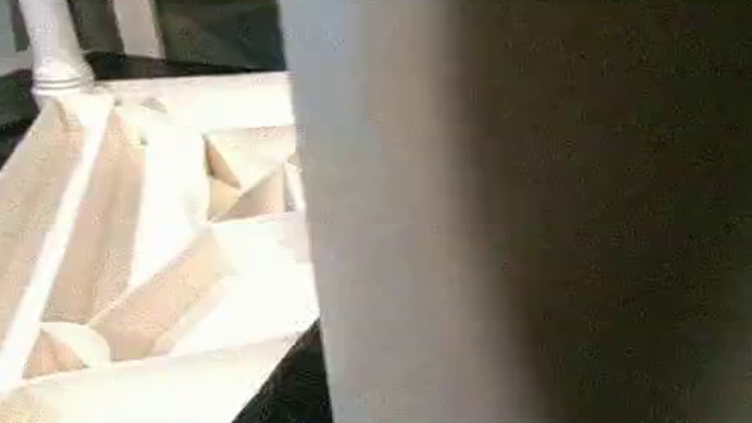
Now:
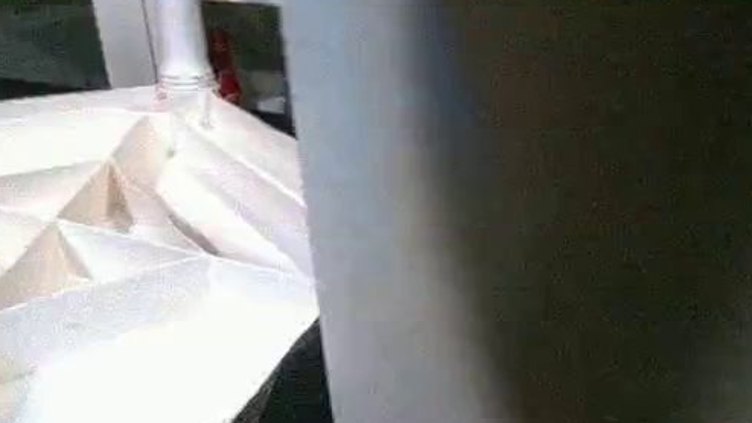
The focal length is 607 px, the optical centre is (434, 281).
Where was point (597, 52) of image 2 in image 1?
on the gripper
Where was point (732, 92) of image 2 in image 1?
on the gripper
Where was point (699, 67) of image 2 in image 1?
on the gripper
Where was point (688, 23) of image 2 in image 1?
on the gripper
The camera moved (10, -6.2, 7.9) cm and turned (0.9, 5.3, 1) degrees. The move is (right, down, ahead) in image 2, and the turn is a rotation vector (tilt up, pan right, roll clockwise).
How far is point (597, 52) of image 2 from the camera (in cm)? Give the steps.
Same point in image 1: it moves with the camera, so can't triangulate
Depth ≈ 3.6 cm
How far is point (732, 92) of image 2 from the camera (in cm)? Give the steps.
Same point in image 1: it moves with the camera, so can't triangulate
Depth ≈ 3.6 cm
